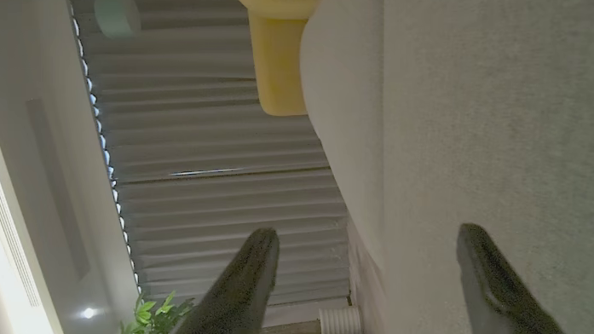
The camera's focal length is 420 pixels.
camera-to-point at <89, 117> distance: 12.3 ft.
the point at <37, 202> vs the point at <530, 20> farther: The point at <37, 202>.
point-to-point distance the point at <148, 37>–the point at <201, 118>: 2.4 ft.
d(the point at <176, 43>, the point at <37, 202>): 5.2 ft.
